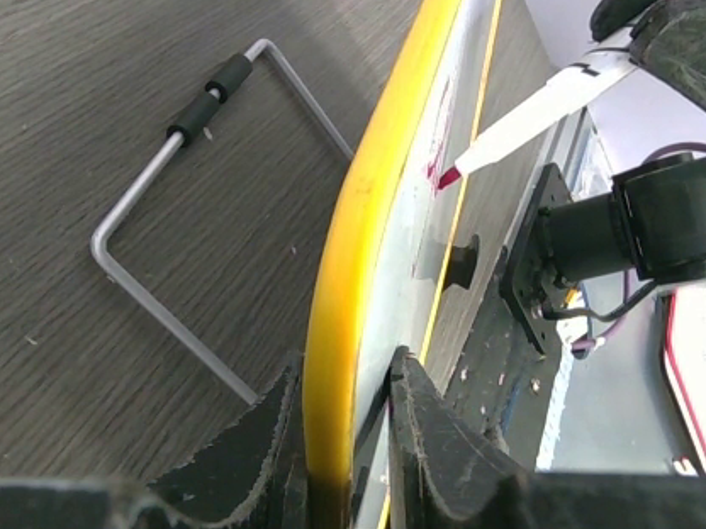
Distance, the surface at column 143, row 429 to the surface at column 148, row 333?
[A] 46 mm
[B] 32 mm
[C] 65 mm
[B]

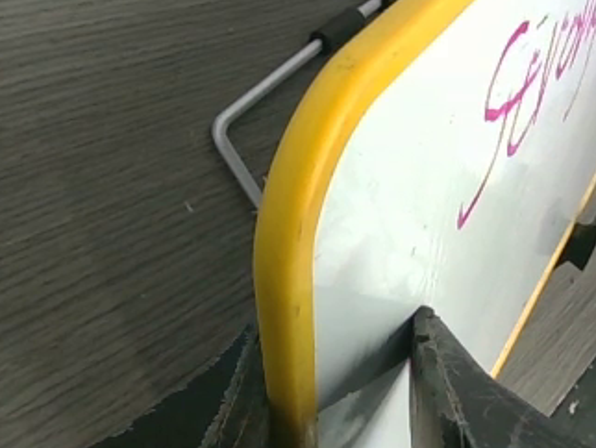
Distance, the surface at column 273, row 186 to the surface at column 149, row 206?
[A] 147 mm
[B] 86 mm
[A]

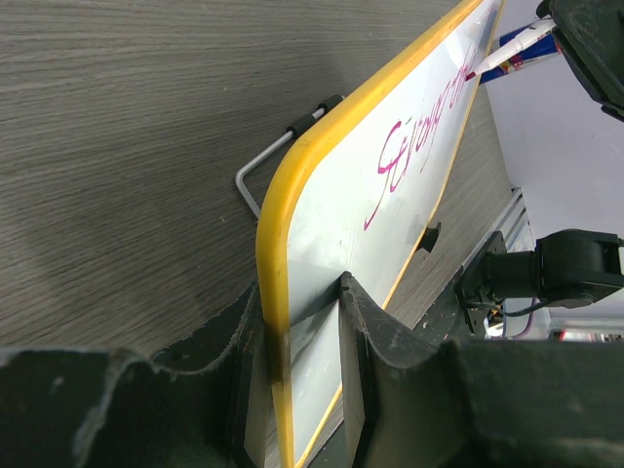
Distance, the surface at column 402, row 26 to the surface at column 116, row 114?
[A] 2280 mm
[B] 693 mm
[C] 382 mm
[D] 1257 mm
[C]

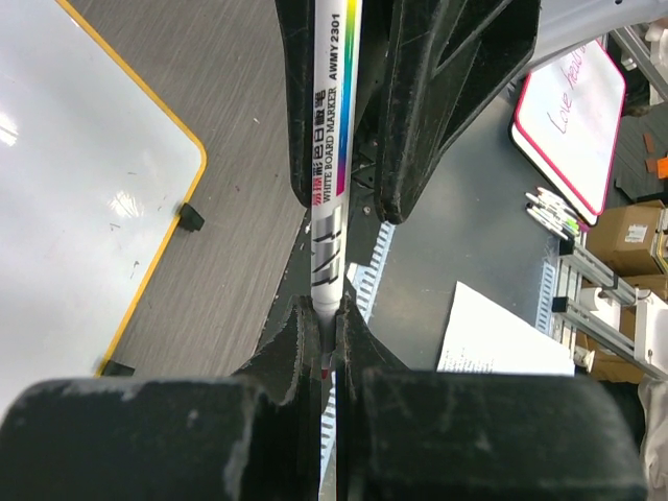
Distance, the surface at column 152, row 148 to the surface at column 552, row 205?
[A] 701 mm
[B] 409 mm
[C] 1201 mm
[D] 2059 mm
[A]

